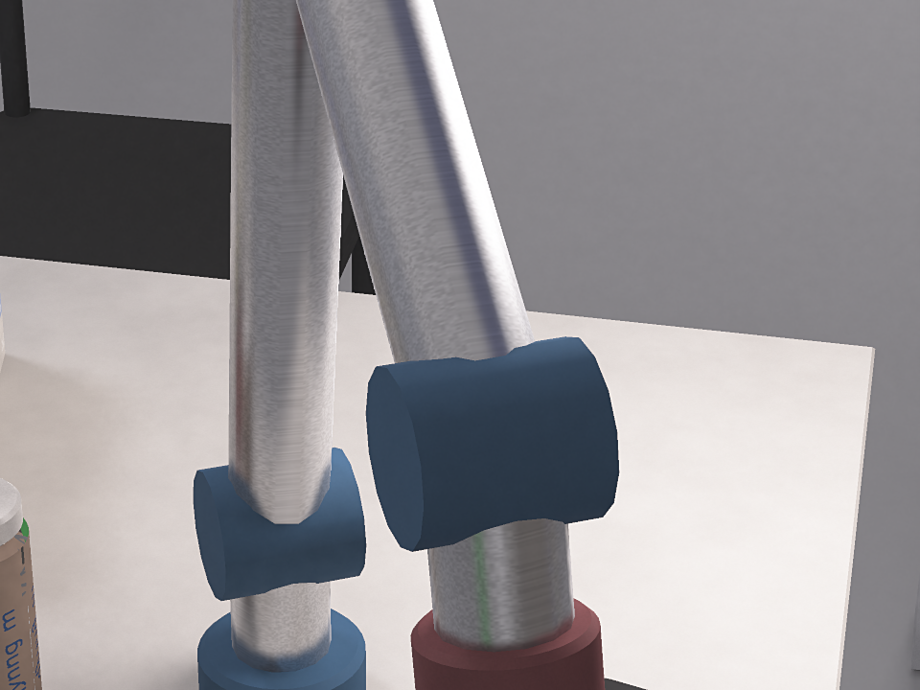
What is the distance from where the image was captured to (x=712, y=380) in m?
1.627

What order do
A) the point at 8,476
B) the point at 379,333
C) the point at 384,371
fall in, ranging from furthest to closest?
the point at 379,333 > the point at 8,476 > the point at 384,371

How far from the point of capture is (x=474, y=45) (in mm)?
4093

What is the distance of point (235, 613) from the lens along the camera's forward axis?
4.222 ft

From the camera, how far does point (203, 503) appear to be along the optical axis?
4.150 ft

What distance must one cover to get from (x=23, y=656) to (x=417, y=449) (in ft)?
1.467

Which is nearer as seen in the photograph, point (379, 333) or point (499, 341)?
point (499, 341)

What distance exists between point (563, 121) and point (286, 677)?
2.611 metres

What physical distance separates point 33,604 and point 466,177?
1.400 feet

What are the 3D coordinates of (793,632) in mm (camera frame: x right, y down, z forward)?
(183, 158, 1385)

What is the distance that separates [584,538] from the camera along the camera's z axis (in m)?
1.464

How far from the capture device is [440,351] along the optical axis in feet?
2.918

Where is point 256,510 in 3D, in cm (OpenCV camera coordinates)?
(-10.0, 8.1, 123.8)

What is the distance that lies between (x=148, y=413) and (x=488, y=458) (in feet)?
2.445

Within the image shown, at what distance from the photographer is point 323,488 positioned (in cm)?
124.5

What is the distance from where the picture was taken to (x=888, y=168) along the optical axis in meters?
3.703

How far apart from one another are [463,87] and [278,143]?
285.2 cm

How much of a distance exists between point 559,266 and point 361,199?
248.9 centimetres

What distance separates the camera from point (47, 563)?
1433 mm

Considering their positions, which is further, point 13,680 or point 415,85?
point 13,680

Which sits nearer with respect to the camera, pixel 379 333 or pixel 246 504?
pixel 246 504

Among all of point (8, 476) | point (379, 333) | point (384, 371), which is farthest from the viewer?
point (379, 333)

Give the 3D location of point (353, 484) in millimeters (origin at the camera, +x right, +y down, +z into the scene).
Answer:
(-53, 70, 1256)
